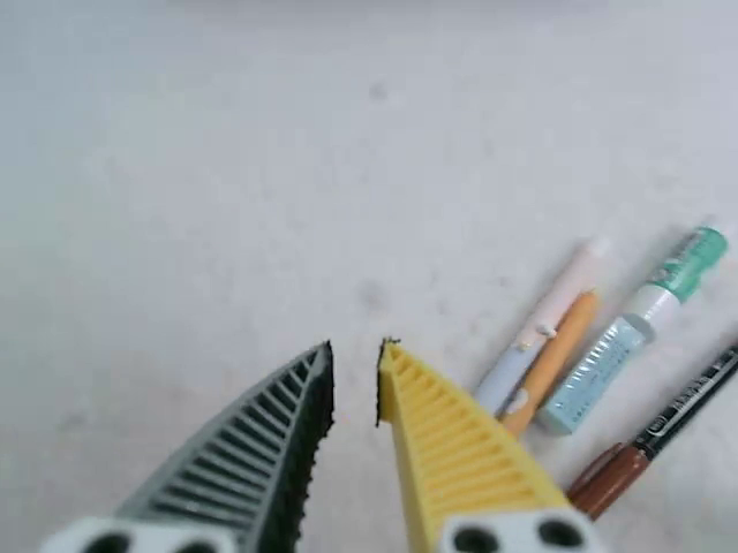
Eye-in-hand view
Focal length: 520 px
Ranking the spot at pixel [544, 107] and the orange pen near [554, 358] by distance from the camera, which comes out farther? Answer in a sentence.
It would be the spot at pixel [544, 107].
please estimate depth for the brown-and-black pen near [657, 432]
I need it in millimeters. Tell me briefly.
226 mm, roughly.
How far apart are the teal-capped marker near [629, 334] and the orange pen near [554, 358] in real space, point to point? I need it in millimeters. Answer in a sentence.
I get 39 mm.
